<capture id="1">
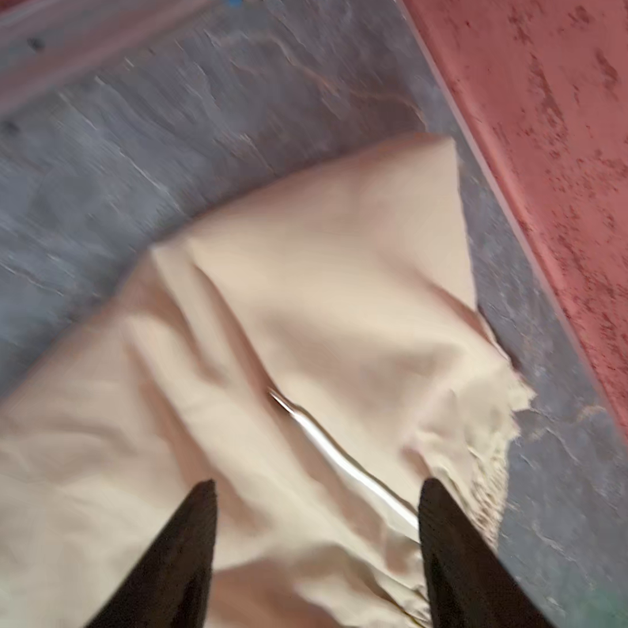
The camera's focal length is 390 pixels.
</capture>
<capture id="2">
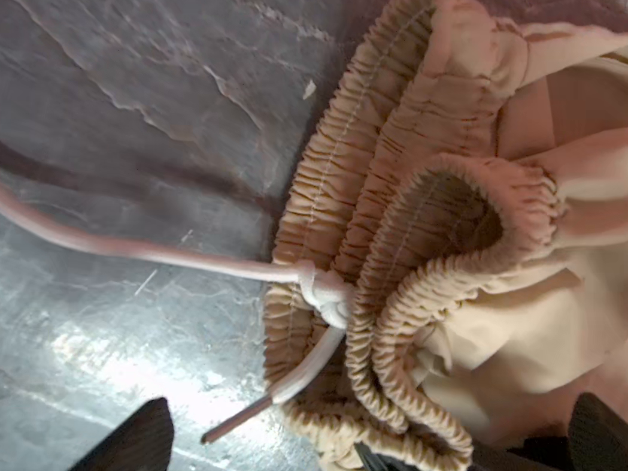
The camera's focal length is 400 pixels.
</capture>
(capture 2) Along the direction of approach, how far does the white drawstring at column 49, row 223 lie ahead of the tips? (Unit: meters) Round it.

0.04 m.

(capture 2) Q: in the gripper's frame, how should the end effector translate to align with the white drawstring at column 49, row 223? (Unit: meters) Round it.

Left: 0.09 m, then up: 0.03 m.

